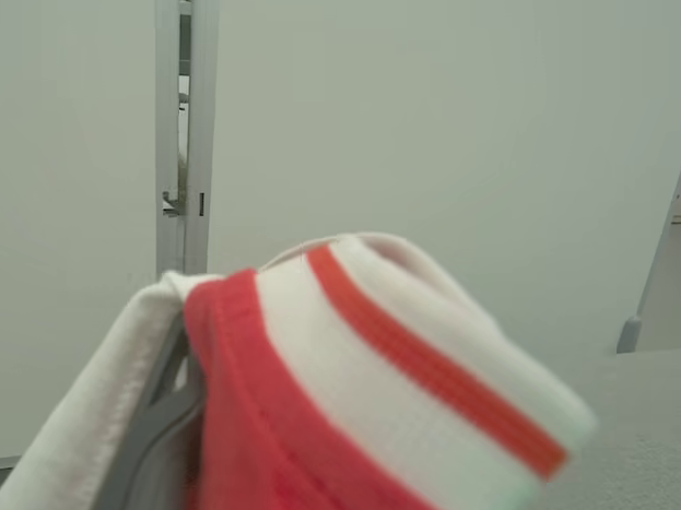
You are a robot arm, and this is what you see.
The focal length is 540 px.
**checking depth order, the point at (214, 172) or the point at (526, 152) nearer the camera?**
I'd say the point at (214, 172).

**Could you estimate how far the point at (443, 140) is from the camera?**
The point at (443, 140) sits about 93.7 cm away.

**is the point at (511, 272) nearer to camera compared to the point at (107, 47)**
No

**Which one's nearer, the point at (526, 327) or the point at (213, 232)?**
the point at (213, 232)

